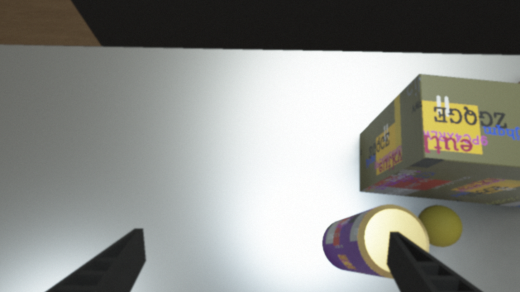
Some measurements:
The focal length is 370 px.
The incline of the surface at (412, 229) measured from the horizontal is 0°.
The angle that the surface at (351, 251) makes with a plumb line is 0°.
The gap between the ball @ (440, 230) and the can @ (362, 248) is 4.8 cm.
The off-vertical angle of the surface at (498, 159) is 90°.
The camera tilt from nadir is 16°.
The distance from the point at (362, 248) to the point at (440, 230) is 14.4 cm.
